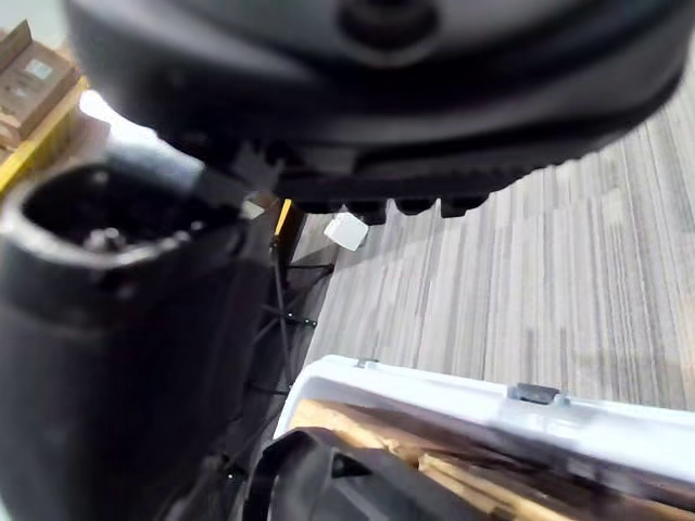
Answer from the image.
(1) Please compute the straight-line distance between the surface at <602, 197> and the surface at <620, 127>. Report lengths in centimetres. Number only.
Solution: 84.5
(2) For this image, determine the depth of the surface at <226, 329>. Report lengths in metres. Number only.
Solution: 0.062
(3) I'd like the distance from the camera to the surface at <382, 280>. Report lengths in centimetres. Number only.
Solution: 123.9
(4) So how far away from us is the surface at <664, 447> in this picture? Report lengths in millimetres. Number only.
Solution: 131
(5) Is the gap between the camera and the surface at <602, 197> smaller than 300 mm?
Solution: nope
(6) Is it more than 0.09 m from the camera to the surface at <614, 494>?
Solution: yep
